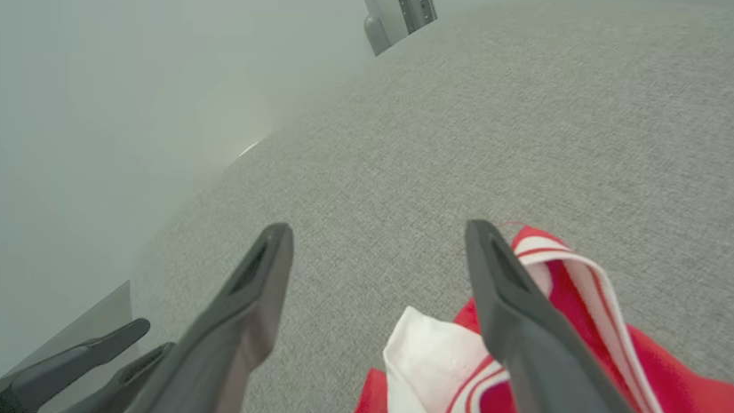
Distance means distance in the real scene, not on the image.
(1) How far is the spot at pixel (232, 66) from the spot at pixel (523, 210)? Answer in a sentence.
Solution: My estimate is 74.0 cm.
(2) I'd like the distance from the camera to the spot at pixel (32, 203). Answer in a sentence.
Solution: It's about 73.5 cm away.
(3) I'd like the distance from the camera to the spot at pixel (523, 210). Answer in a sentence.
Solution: I'd estimate 24.1 cm.
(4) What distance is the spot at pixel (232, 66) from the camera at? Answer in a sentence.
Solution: The spot at pixel (232, 66) sits about 83.5 cm away.
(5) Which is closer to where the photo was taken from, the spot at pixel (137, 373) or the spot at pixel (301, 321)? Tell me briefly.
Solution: Should be the spot at pixel (137, 373).
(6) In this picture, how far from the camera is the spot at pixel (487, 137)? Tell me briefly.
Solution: Estimated at 29.6 cm.
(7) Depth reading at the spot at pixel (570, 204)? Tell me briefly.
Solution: About 23.1 cm from the camera.
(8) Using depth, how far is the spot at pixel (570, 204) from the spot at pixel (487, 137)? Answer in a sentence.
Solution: The distance is about 8.4 cm.
